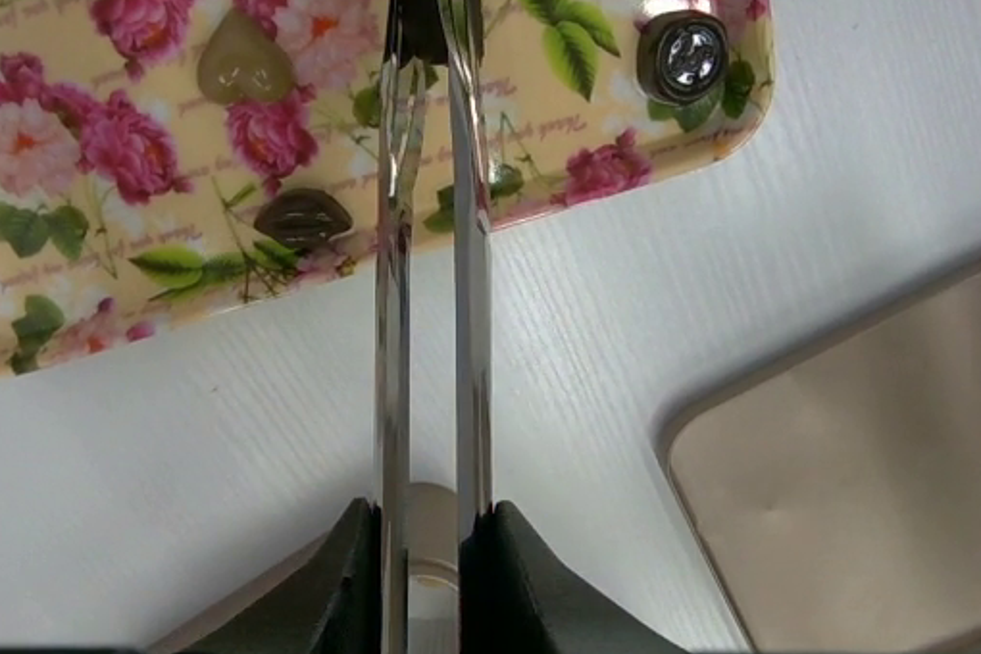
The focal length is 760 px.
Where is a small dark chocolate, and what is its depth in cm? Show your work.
Pixel: (304, 218)
Endpoints: (269, 236), (335, 200)
Size in the image = √((335 - 269)² + (236 - 200)²) = 75 px
True size ≈ 2.5 cm
Depth = focal length · true size / size in the image = 760 · 2.5 / 75 = 25.3 cm
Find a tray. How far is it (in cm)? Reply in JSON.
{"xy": [31, 262], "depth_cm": 26.3}
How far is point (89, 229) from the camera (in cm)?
25.8
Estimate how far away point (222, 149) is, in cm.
24.8
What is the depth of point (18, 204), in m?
0.255
